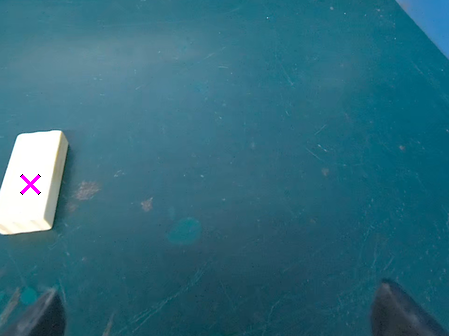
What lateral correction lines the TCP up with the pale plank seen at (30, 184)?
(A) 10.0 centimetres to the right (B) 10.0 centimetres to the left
(B)
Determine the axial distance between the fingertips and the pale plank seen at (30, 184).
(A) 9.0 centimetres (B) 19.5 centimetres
(A)
